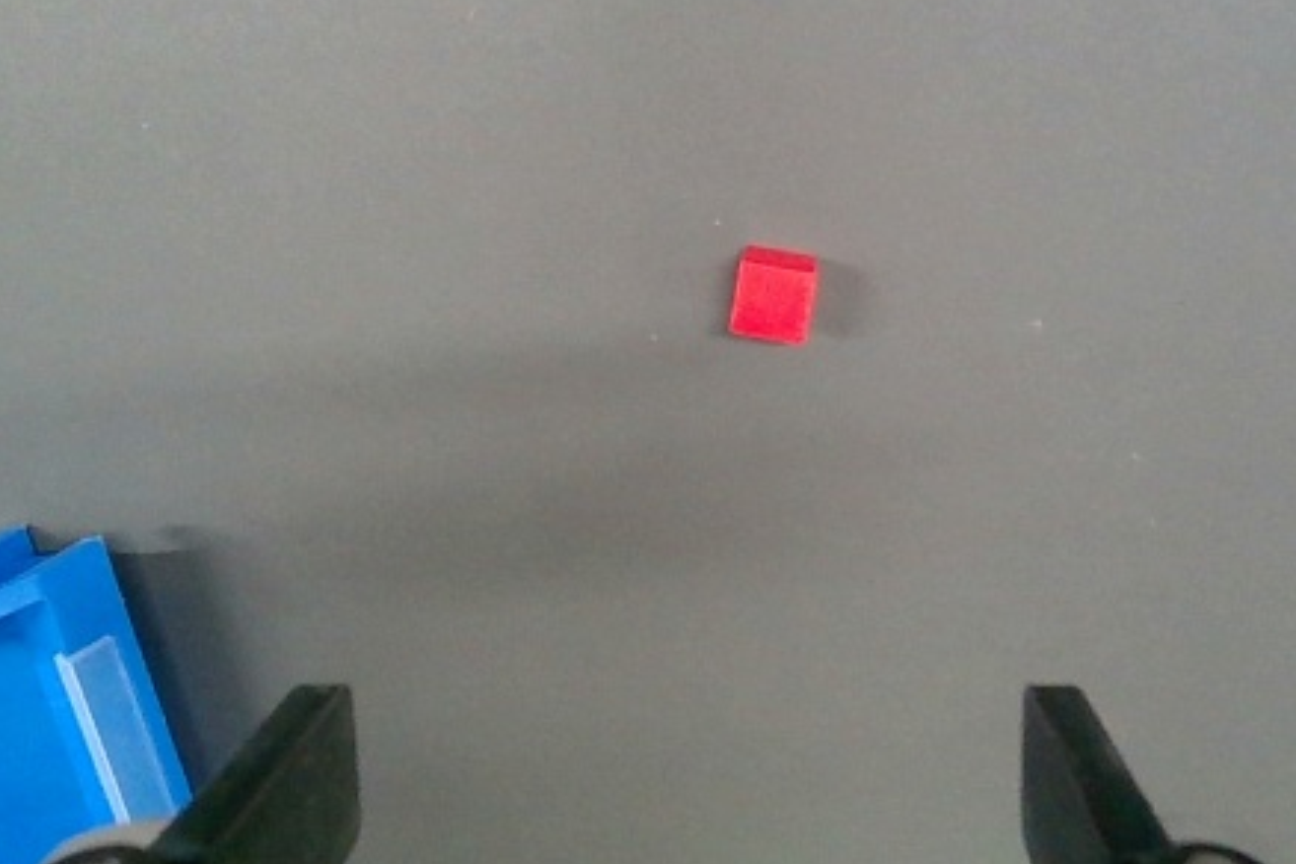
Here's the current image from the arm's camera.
[request] need width of the red cube seen at column 776, row 282
[reply] 3.9 cm
[request] please estimate depth for the red cube seen at column 776, row 282
[reply] 53.4 cm
